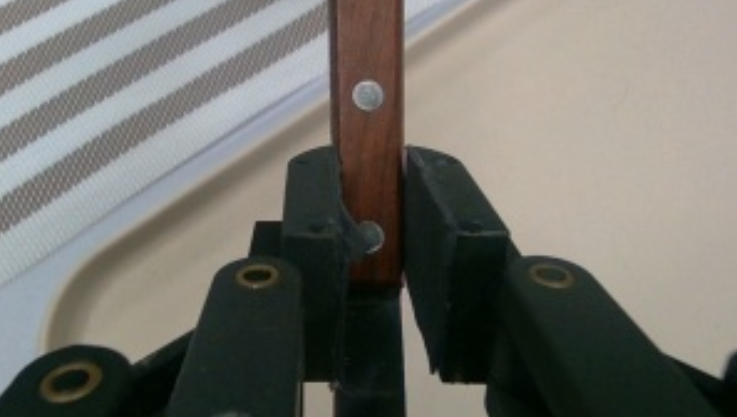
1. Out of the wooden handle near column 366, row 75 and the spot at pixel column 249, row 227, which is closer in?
The wooden handle near column 366, row 75.
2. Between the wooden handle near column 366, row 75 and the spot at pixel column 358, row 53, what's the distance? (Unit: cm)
0.4 cm.
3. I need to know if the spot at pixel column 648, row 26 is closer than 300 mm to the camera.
Yes.
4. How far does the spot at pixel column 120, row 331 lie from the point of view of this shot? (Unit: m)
0.159 m.
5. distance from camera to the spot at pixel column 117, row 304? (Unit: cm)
16.1 cm.
